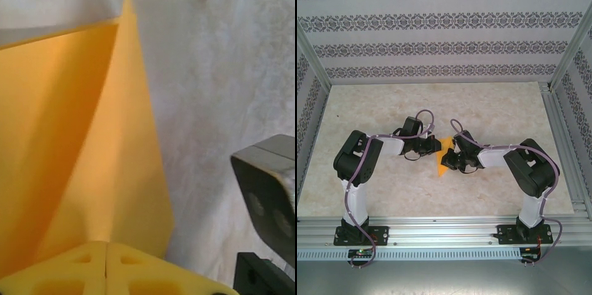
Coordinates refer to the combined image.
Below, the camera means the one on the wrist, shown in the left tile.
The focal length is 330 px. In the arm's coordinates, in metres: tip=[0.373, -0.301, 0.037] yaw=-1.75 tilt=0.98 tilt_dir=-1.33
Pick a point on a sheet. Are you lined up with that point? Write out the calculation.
Sheet: pixel (26, 144)
Spot straight below the gripper: (54, 240)
Offset right in the picture ≈ -0.011 m
Offset up in the picture ≈ 0.032 m
Picture right, in the arm's axes = (cos(yaw), sin(yaw)) = (cos(-1.75), sin(-1.75)) = (-0.178, -0.984)
Picture up, in the arm's axes = (-sin(yaw), cos(yaw)) = (0.984, -0.178)
Move = offset right · picture right + offset up · picture up = -0.011 · (-0.178, -0.984) + 0.032 · (0.984, -0.178) = (0.033, 0.005) m
Target = tip + move = (0.373, -0.301) + (0.033, 0.005) = (0.406, -0.296) m
Distance to move = √(0.033² + 0.005²) = 0.033 m
Lined up (within 0.02 m)? 0.033 ≥ 0.02, so no
